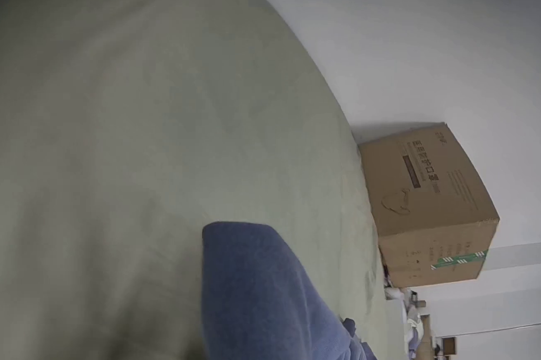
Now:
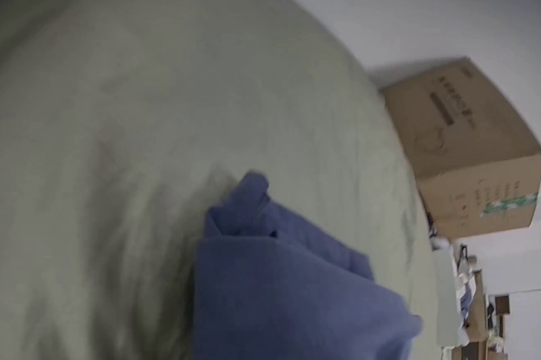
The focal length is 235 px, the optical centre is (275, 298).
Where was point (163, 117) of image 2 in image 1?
[237, 205]
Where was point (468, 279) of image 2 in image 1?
[416, 324]
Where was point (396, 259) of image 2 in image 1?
[357, 310]
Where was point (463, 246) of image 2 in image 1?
[414, 292]
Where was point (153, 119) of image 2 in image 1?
[232, 206]
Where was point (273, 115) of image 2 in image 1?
[292, 202]
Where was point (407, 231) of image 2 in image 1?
[366, 285]
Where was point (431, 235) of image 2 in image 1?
[386, 285]
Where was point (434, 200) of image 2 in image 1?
[392, 254]
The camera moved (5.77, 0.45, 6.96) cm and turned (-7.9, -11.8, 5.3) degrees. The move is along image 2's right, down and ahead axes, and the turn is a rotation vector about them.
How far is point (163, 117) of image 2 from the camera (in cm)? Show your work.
In image 1: (237, 205)
Lens distortion: too large to triangulate
Estimated depth ≈ 9.2 cm
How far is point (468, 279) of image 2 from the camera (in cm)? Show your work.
In image 1: (416, 324)
Lens distortion: too large to triangulate
Estimated depth ≈ 84.6 cm
